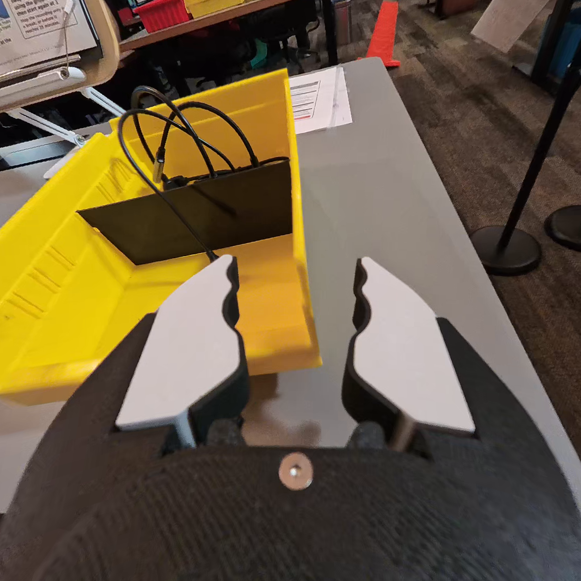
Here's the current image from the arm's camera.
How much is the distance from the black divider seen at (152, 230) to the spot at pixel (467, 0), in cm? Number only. 454.6
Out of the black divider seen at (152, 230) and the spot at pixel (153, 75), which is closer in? black divider seen at (152, 230)
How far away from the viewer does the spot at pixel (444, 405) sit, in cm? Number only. 6.7
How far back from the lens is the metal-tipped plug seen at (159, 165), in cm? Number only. 31.3
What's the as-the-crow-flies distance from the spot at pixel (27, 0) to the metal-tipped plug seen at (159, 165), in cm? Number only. 32.0
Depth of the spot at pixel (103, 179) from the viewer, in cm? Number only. 28.8
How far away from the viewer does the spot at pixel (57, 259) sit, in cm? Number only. 22.9
